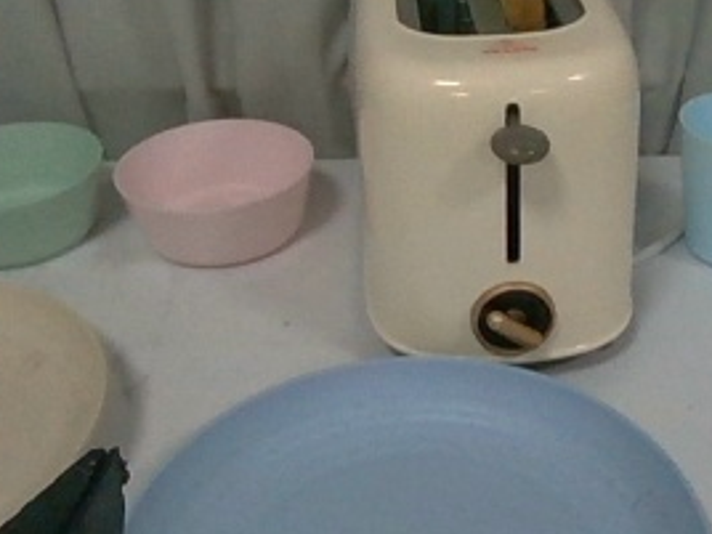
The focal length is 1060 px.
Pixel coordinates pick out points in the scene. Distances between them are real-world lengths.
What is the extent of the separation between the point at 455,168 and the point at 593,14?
4.19 inches

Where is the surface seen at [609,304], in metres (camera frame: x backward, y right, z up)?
(-0.508, 0.123, -0.018)

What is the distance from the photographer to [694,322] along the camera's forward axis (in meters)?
0.554

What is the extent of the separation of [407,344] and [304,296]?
0.098 metres

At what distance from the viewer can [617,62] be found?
45.3cm

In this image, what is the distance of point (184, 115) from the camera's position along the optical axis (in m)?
0.707

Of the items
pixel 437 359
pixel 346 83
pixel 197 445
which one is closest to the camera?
pixel 197 445

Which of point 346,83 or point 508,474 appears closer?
point 508,474

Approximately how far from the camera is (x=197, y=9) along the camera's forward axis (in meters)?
0.650

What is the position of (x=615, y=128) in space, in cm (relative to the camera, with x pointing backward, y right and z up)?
(-46.2, 11.5, 6.2)

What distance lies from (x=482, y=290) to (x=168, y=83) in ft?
0.993

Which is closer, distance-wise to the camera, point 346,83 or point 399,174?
point 399,174

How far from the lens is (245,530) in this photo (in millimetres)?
440

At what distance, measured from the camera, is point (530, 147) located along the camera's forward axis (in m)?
0.437

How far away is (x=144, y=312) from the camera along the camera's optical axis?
0.595 metres

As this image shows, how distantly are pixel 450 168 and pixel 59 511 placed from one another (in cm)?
37.9

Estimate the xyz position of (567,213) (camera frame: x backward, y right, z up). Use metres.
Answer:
(-0.472, 0.096, 0.024)

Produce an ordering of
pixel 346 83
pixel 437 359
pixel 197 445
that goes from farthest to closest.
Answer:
pixel 346 83, pixel 437 359, pixel 197 445

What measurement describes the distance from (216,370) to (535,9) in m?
0.240

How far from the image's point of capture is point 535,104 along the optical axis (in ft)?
1.459

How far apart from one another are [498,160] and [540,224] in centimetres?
3.9

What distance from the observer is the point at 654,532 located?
416 mm

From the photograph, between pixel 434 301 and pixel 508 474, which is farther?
pixel 434 301
